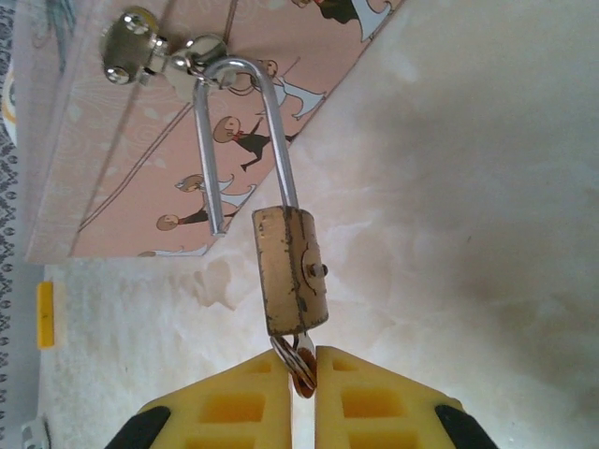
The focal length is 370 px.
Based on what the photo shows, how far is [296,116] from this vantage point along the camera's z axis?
14.9cm

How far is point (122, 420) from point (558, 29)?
1.206 ft

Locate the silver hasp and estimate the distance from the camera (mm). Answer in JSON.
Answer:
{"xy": [200, 50], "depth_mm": 104}

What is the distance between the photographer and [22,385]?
2.005 ft

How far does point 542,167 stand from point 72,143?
138 millimetres

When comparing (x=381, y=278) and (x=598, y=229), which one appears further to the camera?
(x=381, y=278)

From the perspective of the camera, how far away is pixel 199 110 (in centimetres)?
10.4

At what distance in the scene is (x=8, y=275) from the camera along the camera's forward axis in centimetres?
60.1

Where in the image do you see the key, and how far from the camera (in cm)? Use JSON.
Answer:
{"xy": [299, 355], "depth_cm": 7.9}

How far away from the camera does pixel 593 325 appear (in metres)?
0.084

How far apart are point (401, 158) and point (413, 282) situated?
41mm

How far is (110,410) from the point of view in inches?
12.80

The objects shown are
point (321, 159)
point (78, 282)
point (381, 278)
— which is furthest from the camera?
point (78, 282)

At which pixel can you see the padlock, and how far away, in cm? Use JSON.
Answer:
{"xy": [291, 271], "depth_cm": 7.7}

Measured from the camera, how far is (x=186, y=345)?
22.6cm

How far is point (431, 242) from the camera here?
11.4 cm

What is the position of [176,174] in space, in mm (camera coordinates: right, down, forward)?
(-50, -22, 149)

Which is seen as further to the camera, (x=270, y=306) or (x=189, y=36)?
(x=189, y=36)

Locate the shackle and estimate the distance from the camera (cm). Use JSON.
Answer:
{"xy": [239, 102], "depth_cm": 13.0}

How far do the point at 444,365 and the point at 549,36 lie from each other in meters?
0.094

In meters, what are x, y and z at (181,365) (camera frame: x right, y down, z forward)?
(-0.075, 0.086, 0.231)
